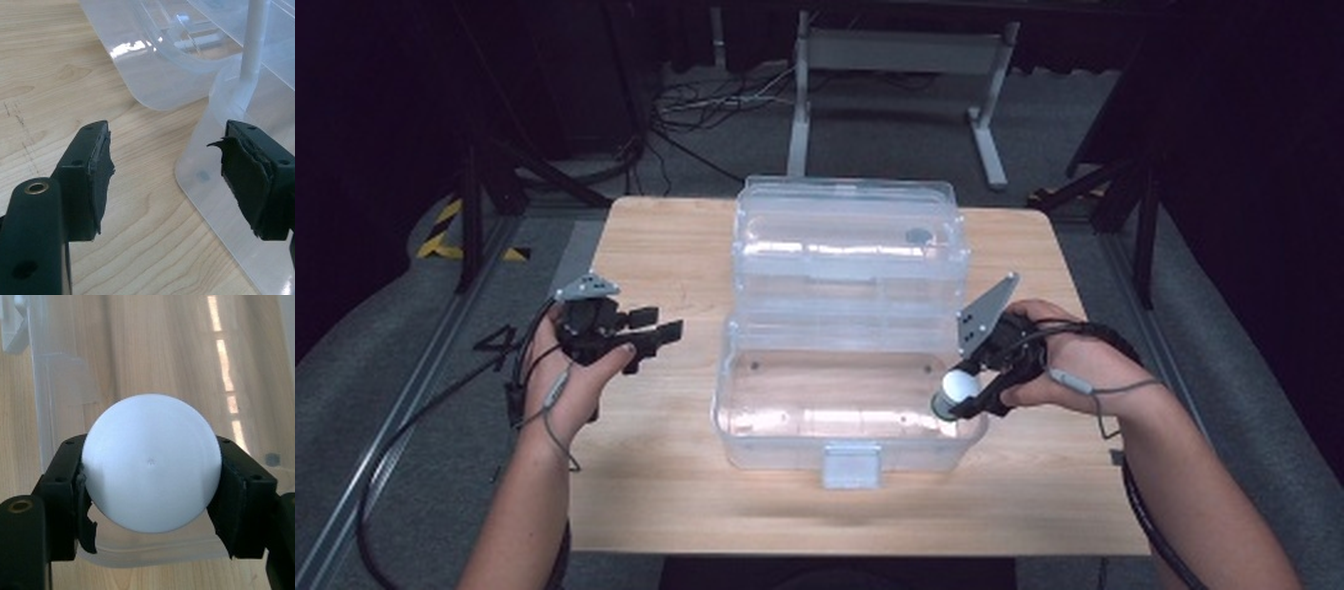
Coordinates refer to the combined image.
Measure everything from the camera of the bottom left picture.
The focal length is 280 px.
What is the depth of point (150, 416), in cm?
8.5
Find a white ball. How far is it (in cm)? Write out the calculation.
Location: (151, 471)
Edges: (82, 463), (221, 463)
Span in pixels = 221 - 82 = 139 px
Actual span ≈ 4.2 cm
Depth = focal length · actual span / span in pixels = 280 · 4.2 / 139 = 8.5 cm
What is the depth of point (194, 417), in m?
0.085
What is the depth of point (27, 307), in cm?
13.8
